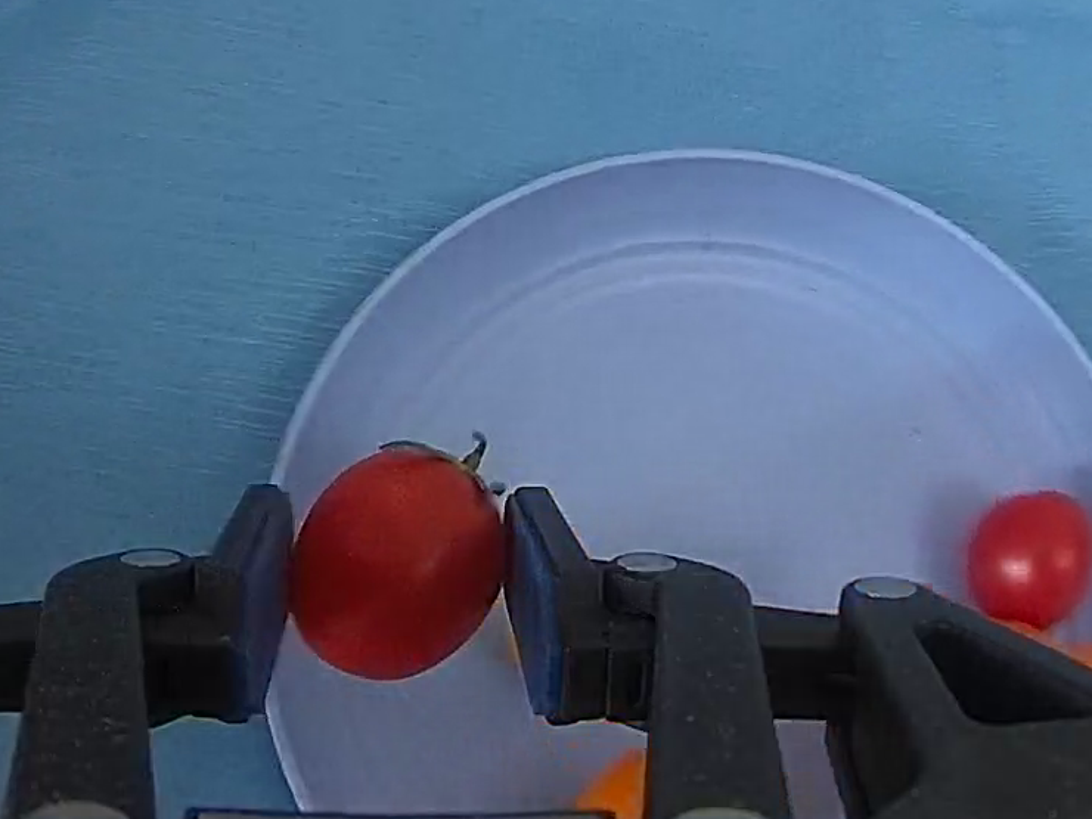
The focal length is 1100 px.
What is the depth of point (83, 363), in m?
0.241
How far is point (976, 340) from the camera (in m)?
0.231
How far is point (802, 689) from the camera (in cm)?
9.2
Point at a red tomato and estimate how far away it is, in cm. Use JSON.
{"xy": [400, 549], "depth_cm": 13.4}
